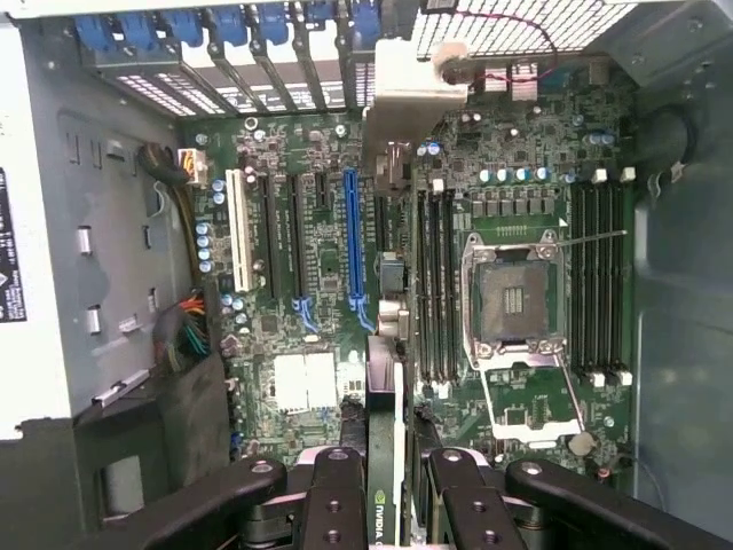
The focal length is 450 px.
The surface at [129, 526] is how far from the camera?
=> 7.7 cm
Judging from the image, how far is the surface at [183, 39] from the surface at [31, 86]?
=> 6.5 cm
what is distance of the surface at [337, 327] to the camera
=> 33.7 cm
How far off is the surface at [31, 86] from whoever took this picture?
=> 18.2 cm
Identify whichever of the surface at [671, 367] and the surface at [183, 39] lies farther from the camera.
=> the surface at [671, 367]
